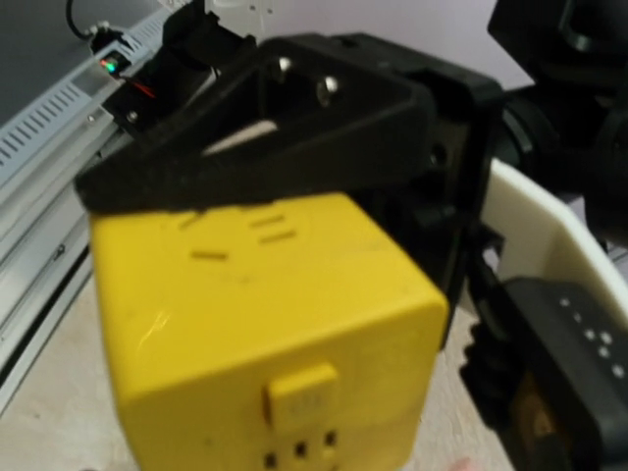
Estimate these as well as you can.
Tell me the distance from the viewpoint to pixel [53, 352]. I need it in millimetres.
roughly 355 mm

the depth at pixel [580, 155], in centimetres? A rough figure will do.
roughly 16 cm

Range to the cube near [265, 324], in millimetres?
roughly 77 mm

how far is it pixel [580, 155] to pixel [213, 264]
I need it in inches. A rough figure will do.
roughly 5 in

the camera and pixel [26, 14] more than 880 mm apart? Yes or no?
no

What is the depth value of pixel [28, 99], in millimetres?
roughly 447 mm

